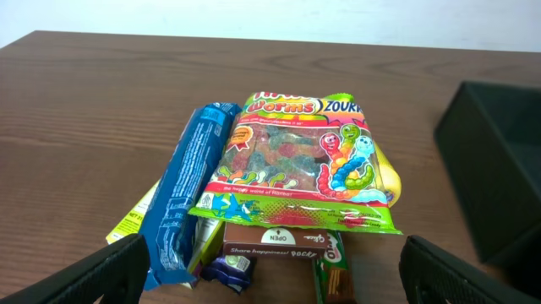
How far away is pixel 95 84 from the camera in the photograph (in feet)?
1.44

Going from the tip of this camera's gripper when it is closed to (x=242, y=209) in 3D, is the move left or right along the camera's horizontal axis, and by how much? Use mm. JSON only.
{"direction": "left", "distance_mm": 21}

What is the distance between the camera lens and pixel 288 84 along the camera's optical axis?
17.61 inches

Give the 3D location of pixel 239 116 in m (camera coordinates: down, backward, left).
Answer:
(-0.036, -0.273, 0.033)

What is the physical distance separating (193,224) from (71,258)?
125 mm

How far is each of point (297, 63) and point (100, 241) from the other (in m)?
0.41

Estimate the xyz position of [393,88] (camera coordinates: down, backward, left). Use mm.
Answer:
(-105, -445, -196)

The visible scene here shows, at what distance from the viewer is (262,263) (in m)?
0.23

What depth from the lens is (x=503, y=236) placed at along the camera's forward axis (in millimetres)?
219

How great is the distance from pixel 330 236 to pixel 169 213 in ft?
0.40

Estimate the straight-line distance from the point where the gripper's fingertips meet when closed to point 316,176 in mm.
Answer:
120

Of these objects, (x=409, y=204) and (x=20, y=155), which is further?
(x=20, y=155)

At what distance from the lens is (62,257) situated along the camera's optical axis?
9.09 inches

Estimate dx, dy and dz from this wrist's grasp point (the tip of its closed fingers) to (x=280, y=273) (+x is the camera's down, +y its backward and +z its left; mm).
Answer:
(66, -132, -7)

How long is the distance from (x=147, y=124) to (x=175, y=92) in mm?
83

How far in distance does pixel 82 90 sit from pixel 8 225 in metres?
0.24

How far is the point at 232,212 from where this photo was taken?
191 mm

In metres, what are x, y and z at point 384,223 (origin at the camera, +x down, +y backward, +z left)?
(0.046, -0.177, -0.072)

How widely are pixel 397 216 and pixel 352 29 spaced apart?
457 mm

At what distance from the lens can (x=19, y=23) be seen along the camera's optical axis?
0.62 metres

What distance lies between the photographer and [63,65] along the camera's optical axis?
485mm

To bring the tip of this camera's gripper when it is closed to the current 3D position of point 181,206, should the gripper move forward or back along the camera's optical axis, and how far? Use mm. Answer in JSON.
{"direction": "forward", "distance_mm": 97}

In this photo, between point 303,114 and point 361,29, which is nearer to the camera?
point 303,114

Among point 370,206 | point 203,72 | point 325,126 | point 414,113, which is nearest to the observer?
point 370,206

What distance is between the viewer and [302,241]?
7.59 inches

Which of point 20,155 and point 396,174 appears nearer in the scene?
point 396,174

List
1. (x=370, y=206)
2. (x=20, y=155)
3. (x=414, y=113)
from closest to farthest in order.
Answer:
(x=370, y=206) < (x=20, y=155) < (x=414, y=113)
